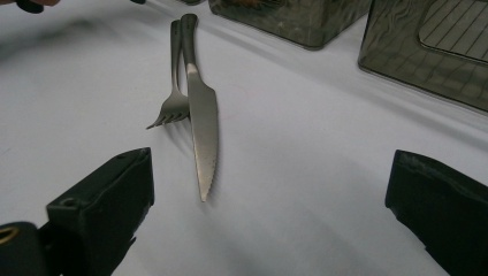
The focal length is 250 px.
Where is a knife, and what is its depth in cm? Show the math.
Pixel: (201, 98)
Endpoints: (190, 108), (216, 105)
Span in the image = √((216 - 190)² + (108 - 105)²) = 26 px
Real span ≈ 1.9 cm
Distance = focal length × real span / span in the image = 250 × 1.9 / 26 = 18.3 cm
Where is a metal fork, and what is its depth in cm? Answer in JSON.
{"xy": [175, 107], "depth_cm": 18.8}
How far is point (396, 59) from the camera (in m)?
0.171
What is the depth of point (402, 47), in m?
0.165
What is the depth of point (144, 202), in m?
0.077
